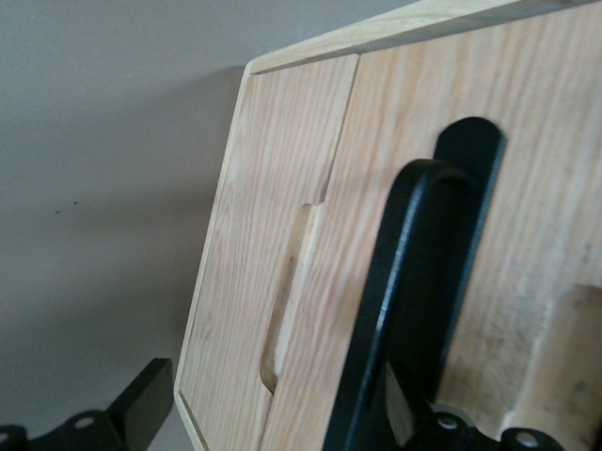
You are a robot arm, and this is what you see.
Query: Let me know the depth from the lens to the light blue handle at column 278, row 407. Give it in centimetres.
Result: Can't see any light blue handle.
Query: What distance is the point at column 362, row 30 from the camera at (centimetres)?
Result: 18.1 cm.
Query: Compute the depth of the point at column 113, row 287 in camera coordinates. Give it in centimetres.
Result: 31.9 cm.
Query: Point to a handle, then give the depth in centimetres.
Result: column 404, row 311, 13.8 cm
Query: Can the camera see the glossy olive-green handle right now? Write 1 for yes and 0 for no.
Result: 0
